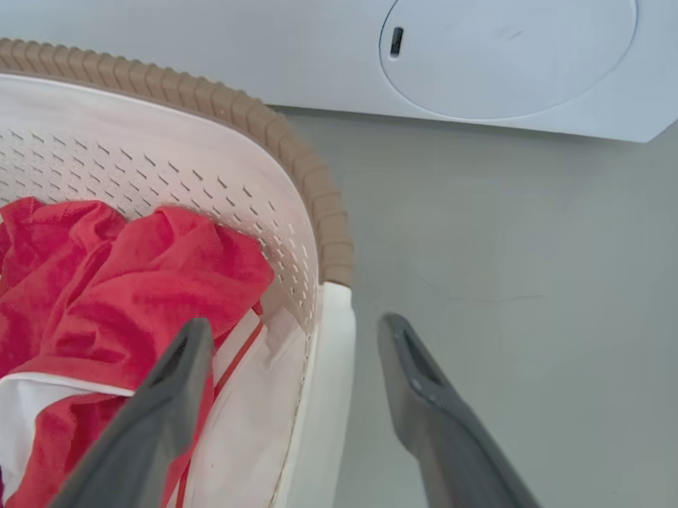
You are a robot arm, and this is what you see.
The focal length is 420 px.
1. Depth estimate for the white washing machine at (507, 38), please. Give it in cm.
18.1cm
2. Which lies at the greater depth: pixel (336, 267) or pixel (496, 282)?
pixel (496, 282)
3. Between pixel (137, 188) and pixel (642, 186), how much farther out is the latter (cm)?
6.0cm
4. Is pixel (278, 162) at a shallower depth than pixel (377, 405)?
yes
5. How far from the camera would you say pixel (640, 47) is (cm)?
17.5cm
